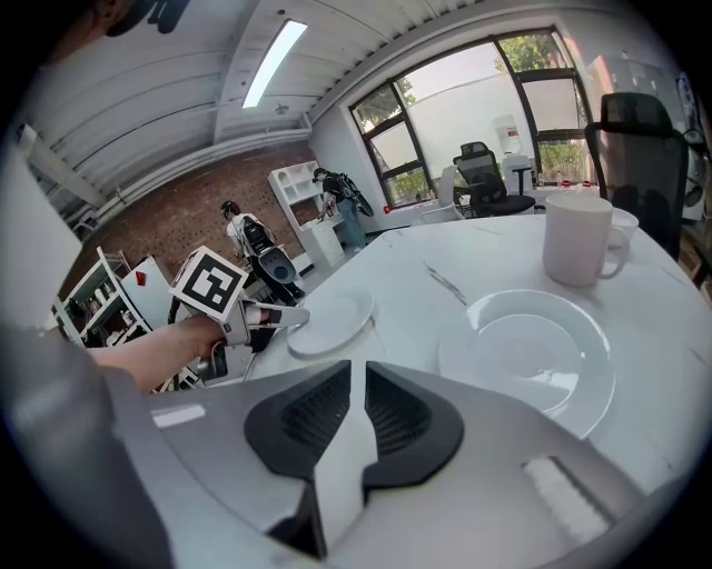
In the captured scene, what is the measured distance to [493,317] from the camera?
14.5 centimetres

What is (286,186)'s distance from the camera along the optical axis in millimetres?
2506

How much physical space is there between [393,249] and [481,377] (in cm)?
34.6

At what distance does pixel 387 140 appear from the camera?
2.453 meters

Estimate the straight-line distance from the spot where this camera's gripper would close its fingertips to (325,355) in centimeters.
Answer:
11.3

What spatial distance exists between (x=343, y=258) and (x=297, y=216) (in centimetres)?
117.8

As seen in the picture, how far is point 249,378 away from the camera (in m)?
0.208

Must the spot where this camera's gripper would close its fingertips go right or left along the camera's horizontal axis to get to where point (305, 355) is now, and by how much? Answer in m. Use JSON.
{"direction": "left", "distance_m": 0.069}

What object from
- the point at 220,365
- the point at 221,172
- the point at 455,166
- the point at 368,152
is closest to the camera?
the point at 220,365

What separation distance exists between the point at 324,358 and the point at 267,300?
9.383ft

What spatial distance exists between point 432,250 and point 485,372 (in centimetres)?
26.6

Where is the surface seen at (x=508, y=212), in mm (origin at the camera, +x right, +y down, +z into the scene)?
(1355, -602, 1170)

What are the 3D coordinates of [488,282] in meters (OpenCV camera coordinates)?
(0.173, 0.005, 0.193)

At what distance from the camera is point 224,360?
164mm

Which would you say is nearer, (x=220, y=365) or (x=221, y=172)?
(x=220, y=365)

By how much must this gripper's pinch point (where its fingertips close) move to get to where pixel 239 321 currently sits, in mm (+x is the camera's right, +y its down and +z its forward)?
(-135, -2, 63)

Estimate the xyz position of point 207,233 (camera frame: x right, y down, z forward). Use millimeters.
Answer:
(-2302, -678, 1969)

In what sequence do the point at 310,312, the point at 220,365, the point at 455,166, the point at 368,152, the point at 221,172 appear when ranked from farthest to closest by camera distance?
the point at 368,152 > the point at 221,172 > the point at 455,166 > the point at 310,312 > the point at 220,365

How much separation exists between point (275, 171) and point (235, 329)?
3.112 metres

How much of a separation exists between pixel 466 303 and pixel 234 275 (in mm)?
280

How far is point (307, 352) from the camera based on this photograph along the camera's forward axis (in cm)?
20.7

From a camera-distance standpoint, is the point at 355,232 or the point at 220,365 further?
the point at 355,232

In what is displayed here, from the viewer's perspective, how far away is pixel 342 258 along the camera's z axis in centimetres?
300.4

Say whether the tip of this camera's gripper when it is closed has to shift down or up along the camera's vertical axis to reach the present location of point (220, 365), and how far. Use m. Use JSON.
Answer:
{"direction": "down", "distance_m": 0.056}

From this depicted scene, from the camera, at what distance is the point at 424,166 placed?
2.319m

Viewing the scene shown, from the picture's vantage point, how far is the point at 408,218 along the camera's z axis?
9.141ft
